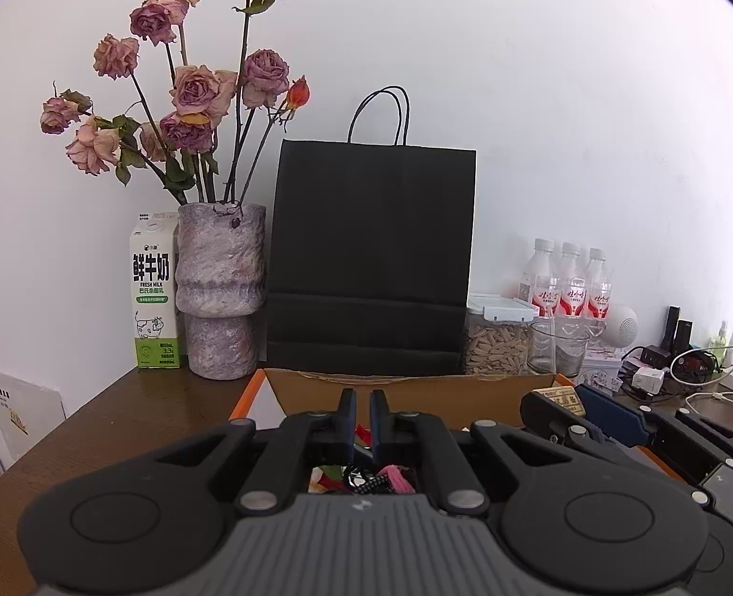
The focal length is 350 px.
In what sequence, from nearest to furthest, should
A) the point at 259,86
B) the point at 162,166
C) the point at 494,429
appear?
the point at 494,429 < the point at 259,86 < the point at 162,166

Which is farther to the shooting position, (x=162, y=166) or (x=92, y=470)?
(x=162, y=166)

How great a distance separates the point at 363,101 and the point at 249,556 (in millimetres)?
540

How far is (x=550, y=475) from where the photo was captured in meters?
0.060

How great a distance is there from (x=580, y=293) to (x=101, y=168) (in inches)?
28.76

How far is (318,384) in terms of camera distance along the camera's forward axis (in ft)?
1.110

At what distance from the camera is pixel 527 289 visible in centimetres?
52.1

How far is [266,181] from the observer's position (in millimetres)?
513

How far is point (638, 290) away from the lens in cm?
57.0

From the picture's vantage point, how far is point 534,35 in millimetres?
476

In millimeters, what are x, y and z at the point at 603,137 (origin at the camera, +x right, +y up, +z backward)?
(456, 313, -516)

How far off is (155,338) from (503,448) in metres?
0.515

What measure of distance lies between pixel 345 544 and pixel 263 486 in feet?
0.074

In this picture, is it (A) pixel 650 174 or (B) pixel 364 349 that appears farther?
(A) pixel 650 174

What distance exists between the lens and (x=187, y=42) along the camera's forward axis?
1.502 ft

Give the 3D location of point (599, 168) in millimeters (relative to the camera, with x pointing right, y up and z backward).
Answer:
(437, 248, -526)

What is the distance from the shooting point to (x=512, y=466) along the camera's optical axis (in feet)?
0.216

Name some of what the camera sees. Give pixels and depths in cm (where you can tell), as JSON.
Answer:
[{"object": "pink tassel", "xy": [398, 478], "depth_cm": 16.7}, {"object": "open cardboard box", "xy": [414, 383], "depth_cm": 34.5}, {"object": "seed jar", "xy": [496, 341], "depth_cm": 46.1}, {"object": "milk carton", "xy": [154, 296], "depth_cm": 44.7}, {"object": "black paper bag", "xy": [371, 258], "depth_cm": 43.7}, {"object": "glass", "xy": [558, 346]}]
